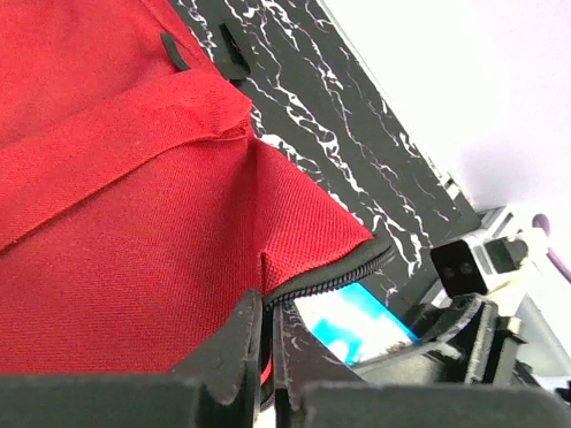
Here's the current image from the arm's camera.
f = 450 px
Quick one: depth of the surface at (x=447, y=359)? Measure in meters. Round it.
roughly 0.25 m
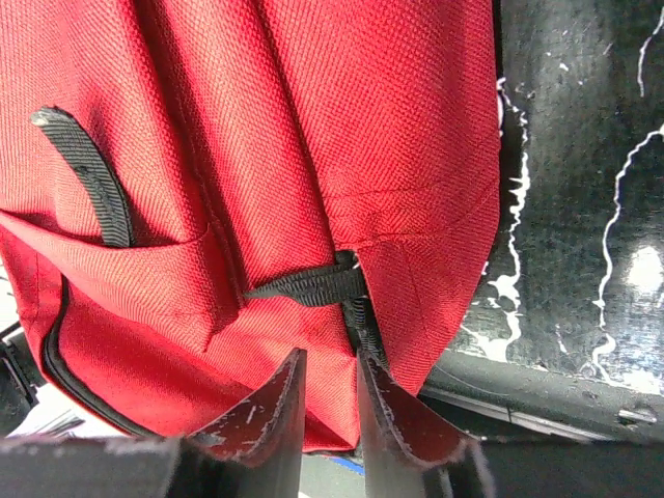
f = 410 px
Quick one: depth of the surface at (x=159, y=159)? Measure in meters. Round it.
roughly 0.11 m
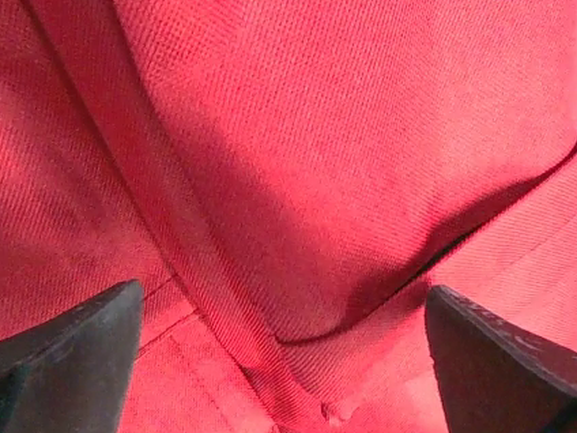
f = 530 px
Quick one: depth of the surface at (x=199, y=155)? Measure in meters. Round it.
roughly 0.12 m
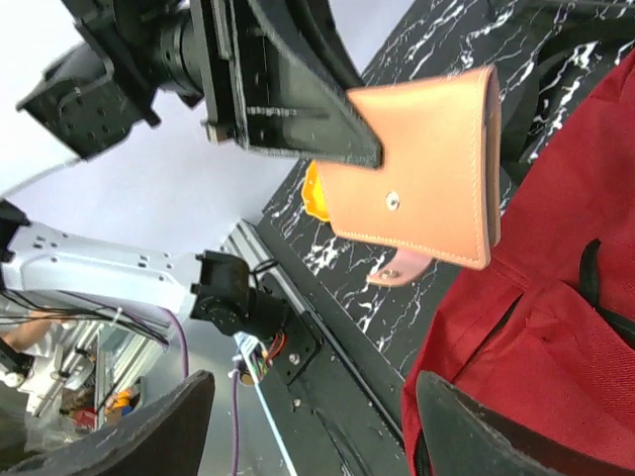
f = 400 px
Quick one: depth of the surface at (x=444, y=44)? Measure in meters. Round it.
roughly 0.48 m
